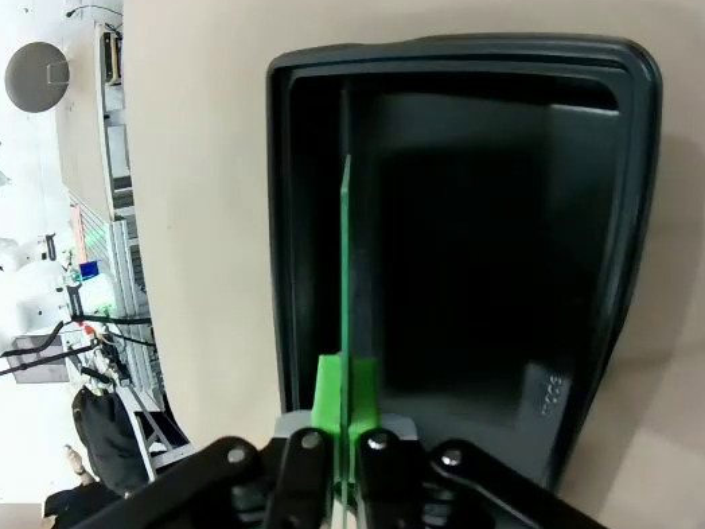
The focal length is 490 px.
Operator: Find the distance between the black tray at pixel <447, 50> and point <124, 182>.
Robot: approx. 180.4 cm
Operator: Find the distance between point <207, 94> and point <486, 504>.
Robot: approx. 28.0 cm
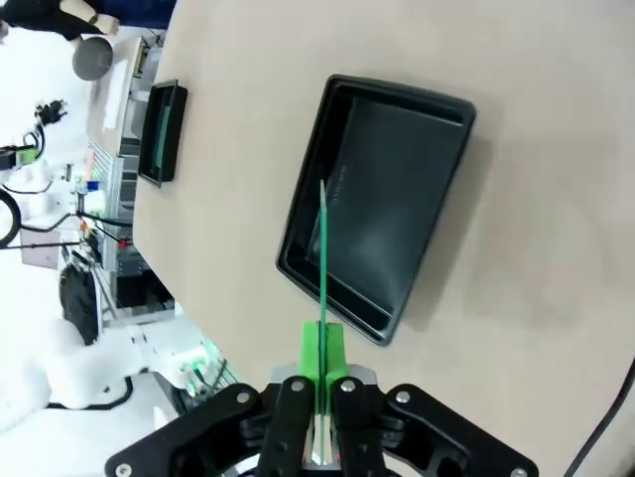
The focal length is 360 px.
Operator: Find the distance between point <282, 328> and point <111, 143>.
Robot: approx. 157.3 cm
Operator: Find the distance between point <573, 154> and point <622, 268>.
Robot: approx. 8.0 cm
